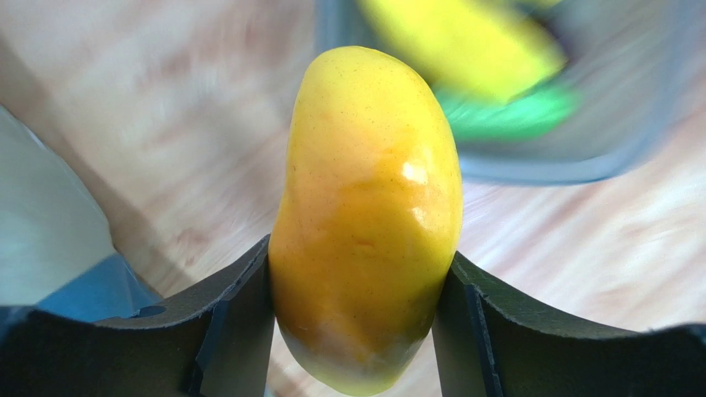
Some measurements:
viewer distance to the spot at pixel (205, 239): 0.29 m
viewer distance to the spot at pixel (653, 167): 0.36 m
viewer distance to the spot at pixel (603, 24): 0.33 m
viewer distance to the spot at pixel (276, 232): 0.11 m
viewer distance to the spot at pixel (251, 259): 0.11 m
